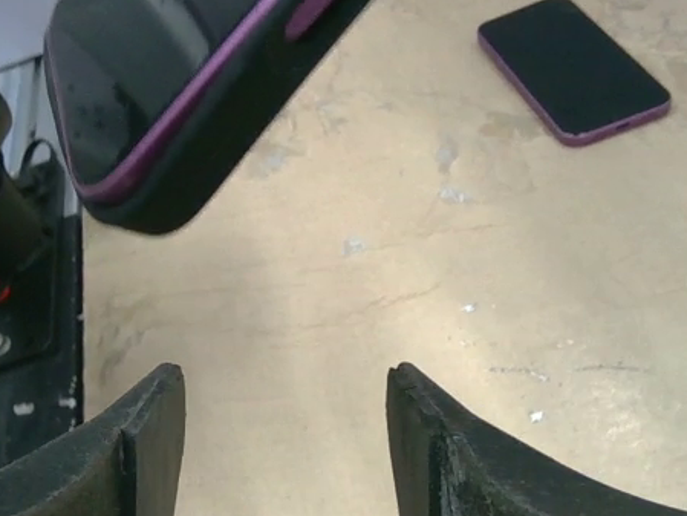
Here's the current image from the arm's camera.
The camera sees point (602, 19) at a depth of 50.2 centimeters.
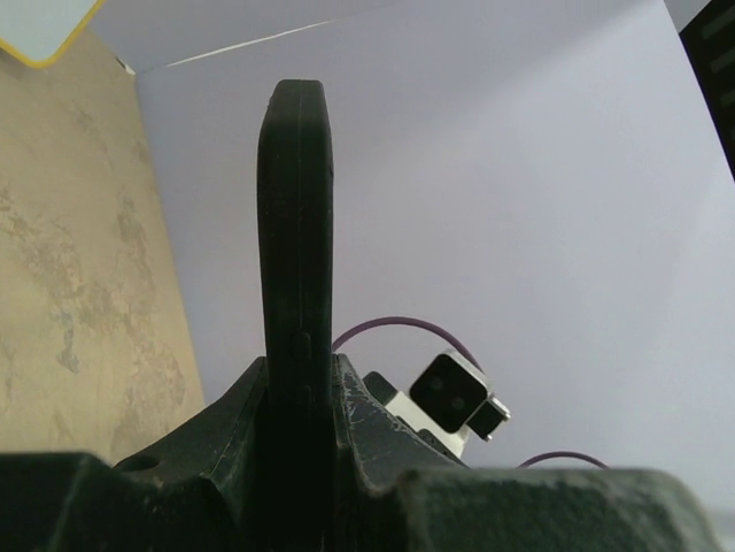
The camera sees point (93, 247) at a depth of 51.3 centimeters.
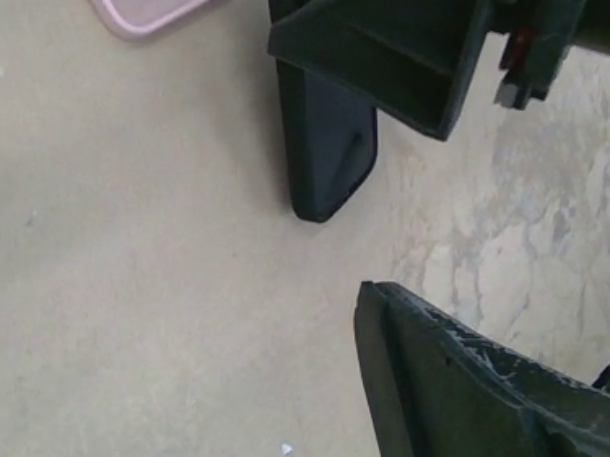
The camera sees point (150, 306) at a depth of 28.7 centimeters.
